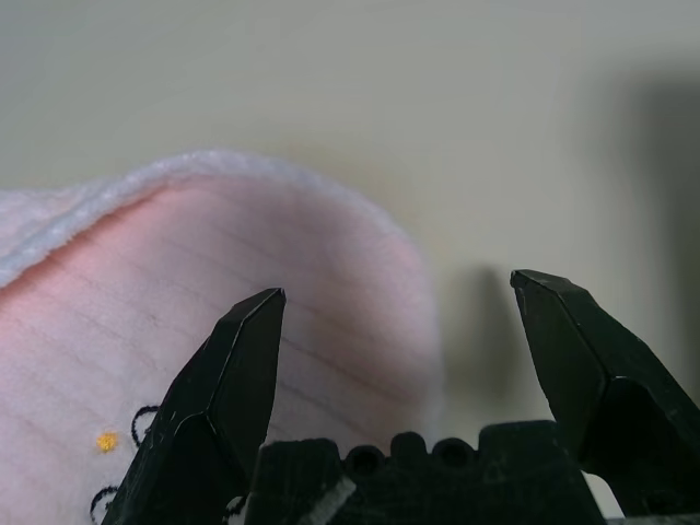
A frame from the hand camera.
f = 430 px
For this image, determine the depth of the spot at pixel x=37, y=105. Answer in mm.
181 mm
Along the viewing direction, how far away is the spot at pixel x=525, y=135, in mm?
156 mm
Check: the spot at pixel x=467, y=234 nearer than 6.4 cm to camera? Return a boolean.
False
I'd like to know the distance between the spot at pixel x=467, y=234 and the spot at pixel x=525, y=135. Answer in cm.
5 cm
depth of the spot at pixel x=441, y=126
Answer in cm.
16 cm
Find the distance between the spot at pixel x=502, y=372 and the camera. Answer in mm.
129 mm
